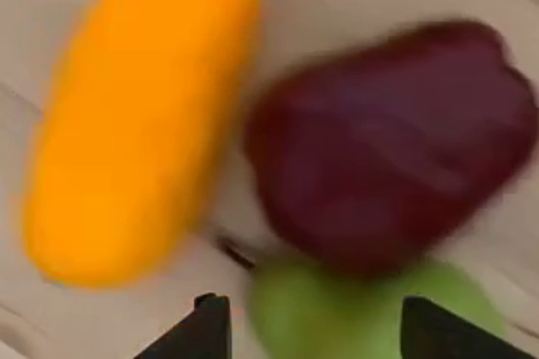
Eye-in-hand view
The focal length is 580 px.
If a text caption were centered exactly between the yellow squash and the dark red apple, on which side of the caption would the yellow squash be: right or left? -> left
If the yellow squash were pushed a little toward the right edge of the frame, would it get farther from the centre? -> no
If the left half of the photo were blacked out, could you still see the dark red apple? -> yes
